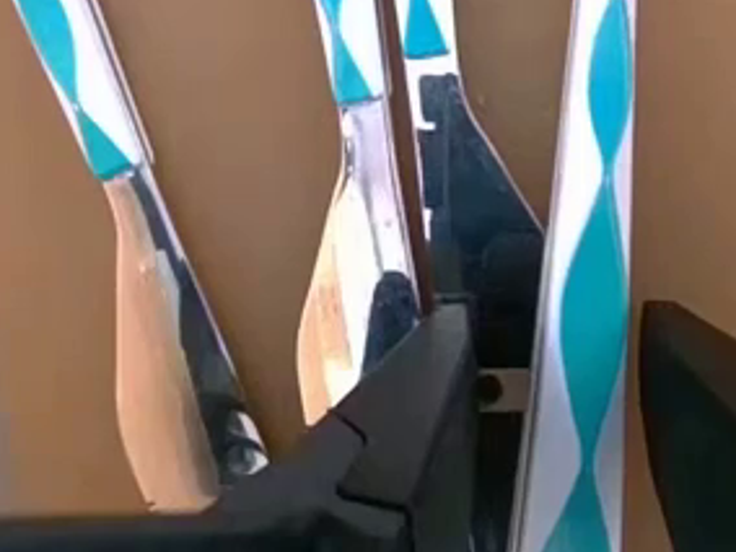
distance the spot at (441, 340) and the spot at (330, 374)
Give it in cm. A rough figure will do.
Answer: Approximately 2 cm
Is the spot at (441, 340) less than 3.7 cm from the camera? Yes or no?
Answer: No
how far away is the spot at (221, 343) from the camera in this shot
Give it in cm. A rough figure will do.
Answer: Approximately 11 cm
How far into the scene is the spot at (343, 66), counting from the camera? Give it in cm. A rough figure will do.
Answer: Approximately 10 cm
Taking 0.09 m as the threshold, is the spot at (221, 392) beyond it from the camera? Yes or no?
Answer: Yes
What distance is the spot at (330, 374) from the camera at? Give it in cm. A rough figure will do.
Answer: Approximately 11 cm
